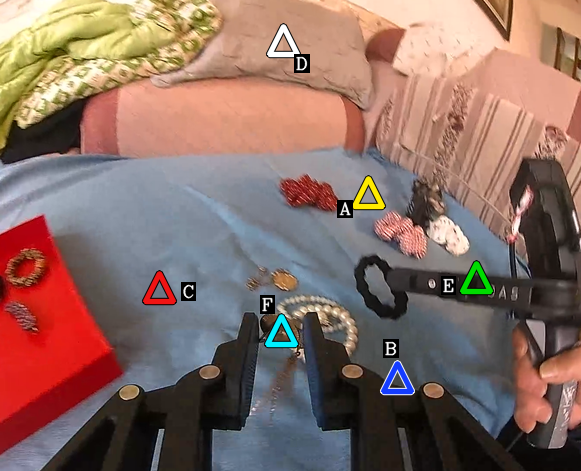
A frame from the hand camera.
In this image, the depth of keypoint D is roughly 589mm.
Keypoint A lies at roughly 535mm from the camera.
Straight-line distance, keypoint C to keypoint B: 241mm.
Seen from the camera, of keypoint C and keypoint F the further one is keypoint C.
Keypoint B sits 200mm from the camera.
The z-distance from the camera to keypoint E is 125mm.
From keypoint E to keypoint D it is 738mm.
